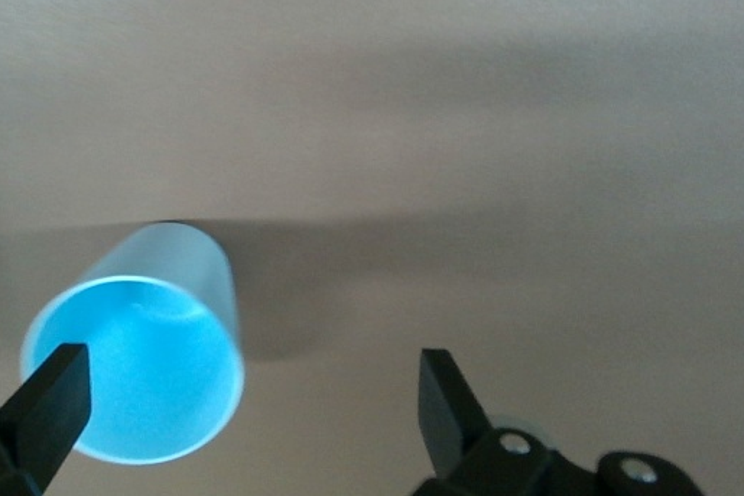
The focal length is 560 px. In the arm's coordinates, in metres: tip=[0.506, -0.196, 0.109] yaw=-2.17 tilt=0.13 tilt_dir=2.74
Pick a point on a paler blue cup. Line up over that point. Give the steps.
Paler blue cup: pixel (152, 311)
Going straight down, the gripper lands at: (263, 243)
Gap right in the image ≈ -0.056 m
Gap up in the image ≈ -0.032 m
Image right, in the arm's axes = (cos(yaw), sin(yaw)) = (cos(-2.17), sin(-2.17)) = (-0.564, -0.826)
Image up, in the arm's axes = (-sin(yaw), cos(yaw)) = (0.826, -0.564)
Move = gap right × image right + gap up × image up = -0.056 × (-0.564, -0.826) + (-0.032) × (0.826, -0.564) = (0.005, 0.064) m
Goal = tip + move = (0.506, -0.196) + (0.005, 0.064) = (0.511, -0.132) m
Distance to move = √(0.005² + 0.064²) = 0.064 m
Lined up before the move (within 0.02 m)? 0.064 ≥ 0.02, so no
